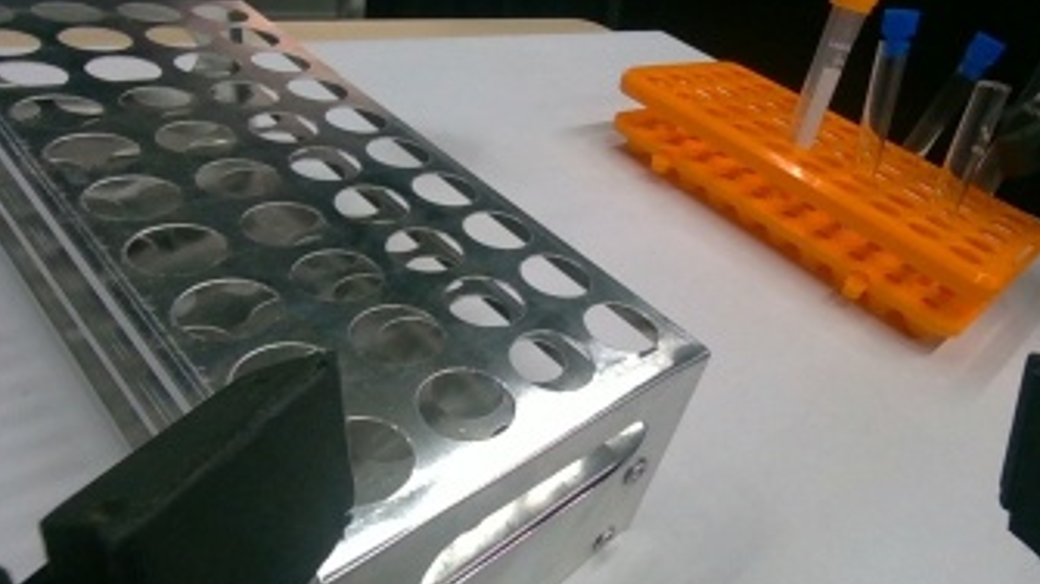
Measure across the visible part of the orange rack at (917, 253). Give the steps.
True size ≈ 23.1 cm
Opposite edges: (625, 93), (998, 290)
Size in the image = √((998 − 625)² + (290 − 93)²) = 422 px
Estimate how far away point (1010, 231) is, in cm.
36.0
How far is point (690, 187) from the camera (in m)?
0.405
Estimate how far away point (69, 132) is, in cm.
16.7
